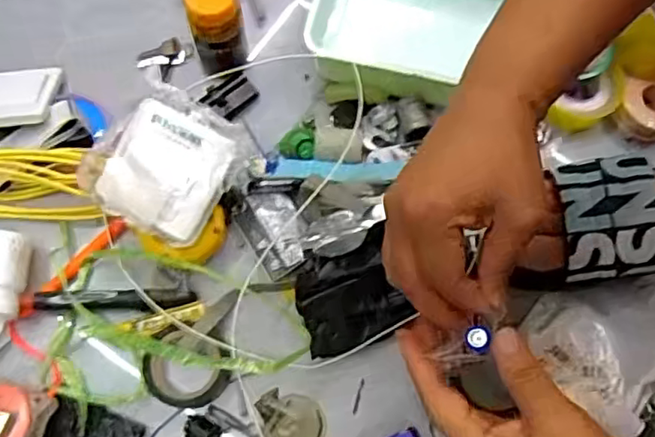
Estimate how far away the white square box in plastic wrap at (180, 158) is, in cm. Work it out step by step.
Edge pixels: (213, 111), (127, 227)
Actual span ≈ 11.1 cm
Span in pixels = √((213 − 127)² + (227 − 111)²) = 144 px
Focal length ≈ 600 px
Depth = focal length × actual span ÷ span in pixels = 600 × 11.1 ÷ 144 = 46.2 cm
